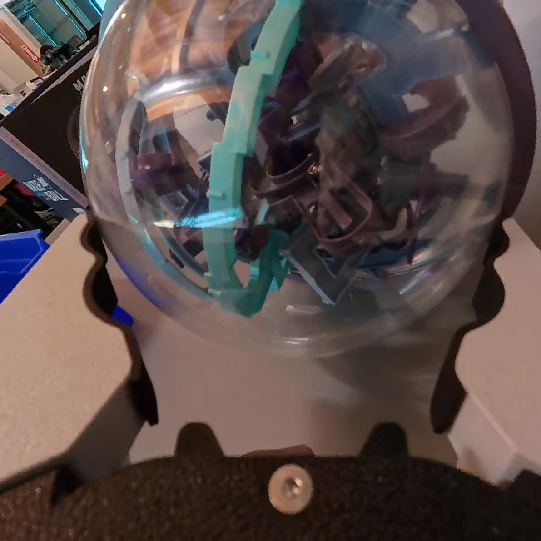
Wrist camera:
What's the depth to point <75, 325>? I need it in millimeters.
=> Close to 85 mm.
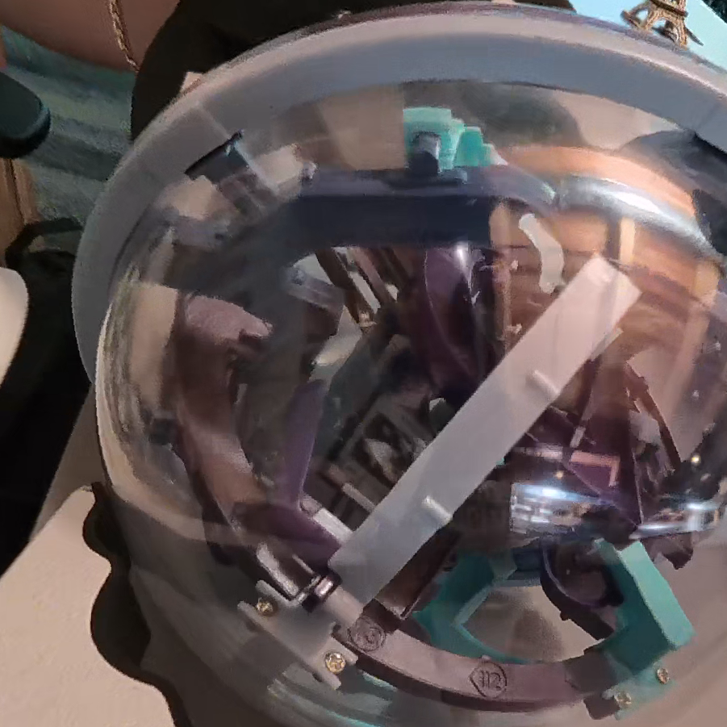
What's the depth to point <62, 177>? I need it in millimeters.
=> Close to 1759 mm.
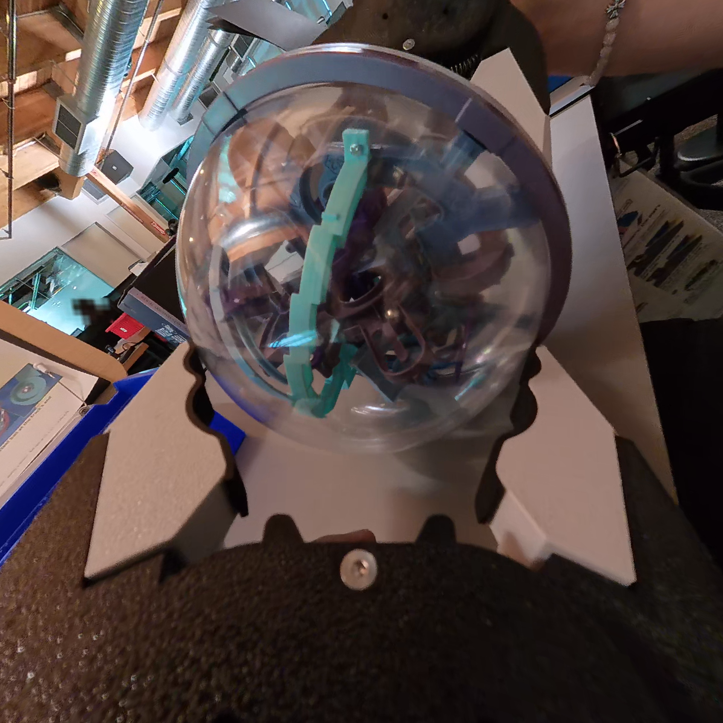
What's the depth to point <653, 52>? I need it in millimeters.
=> Close to 182 mm.
